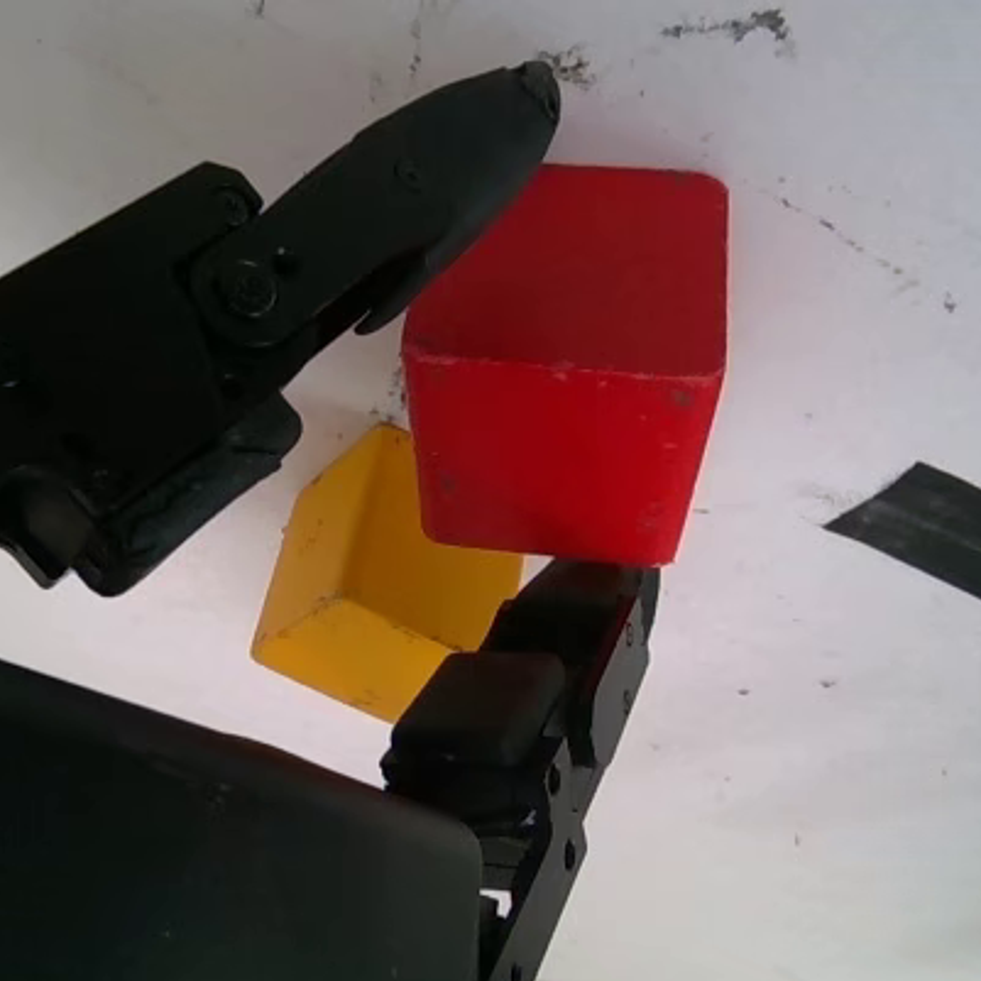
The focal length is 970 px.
Please estimate the real-world length of the red block located at (563, 353), taking its longest visible dimension.
Answer:
about 0.064 metres
Looking at the picture, what's the actual width of the red block located at (563, 353)?
Answer:
about 0.045 metres
Find the depth of the red block located at (563, 353).
Answer:
about 0.137 metres
